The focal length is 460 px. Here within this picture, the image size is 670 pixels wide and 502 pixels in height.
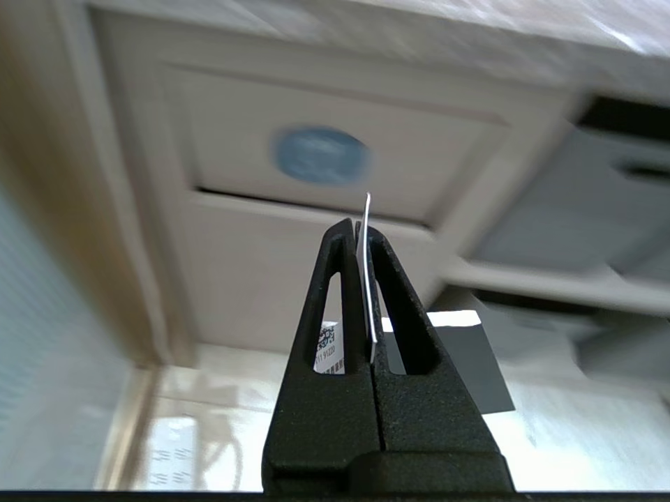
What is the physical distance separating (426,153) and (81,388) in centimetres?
56.5

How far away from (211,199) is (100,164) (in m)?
0.158

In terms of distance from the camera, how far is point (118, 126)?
428 mm

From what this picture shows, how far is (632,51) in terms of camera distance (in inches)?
12.01

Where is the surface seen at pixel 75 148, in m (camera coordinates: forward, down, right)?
(0.396, -0.092, -0.233)

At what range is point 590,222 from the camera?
1.907 ft

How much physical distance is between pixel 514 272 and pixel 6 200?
660 millimetres

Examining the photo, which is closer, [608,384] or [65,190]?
[65,190]

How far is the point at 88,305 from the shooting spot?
0.600m

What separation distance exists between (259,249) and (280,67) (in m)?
0.294

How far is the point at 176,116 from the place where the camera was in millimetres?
419

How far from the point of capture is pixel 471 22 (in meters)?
0.291

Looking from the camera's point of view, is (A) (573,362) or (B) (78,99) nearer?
(B) (78,99)

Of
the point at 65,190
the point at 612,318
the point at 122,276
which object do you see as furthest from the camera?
the point at 612,318

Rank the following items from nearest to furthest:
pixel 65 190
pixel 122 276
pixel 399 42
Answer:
pixel 399 42
pixel 65 190
pixel 122 276

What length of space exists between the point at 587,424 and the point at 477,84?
993 mm

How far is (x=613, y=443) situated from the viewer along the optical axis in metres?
1.051

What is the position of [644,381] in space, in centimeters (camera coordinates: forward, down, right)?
(107.4, 30.2, 71.4)

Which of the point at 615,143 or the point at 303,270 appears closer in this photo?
the point at 615,143

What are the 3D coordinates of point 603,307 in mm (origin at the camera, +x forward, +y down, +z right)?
(845, 102, 486)

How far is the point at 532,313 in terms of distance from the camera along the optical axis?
0.808 m

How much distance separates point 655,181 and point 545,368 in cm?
69.7

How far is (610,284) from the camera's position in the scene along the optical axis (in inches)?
28.80
